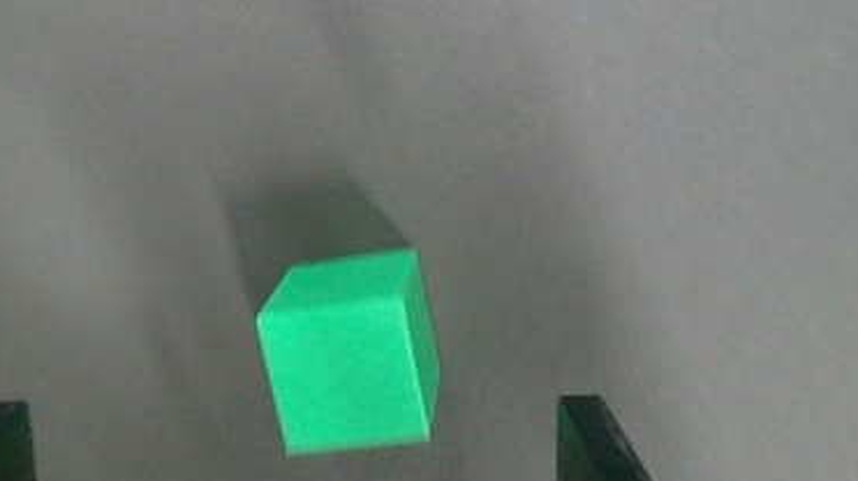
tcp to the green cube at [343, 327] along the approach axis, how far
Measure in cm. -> Roughly 3.8 cm
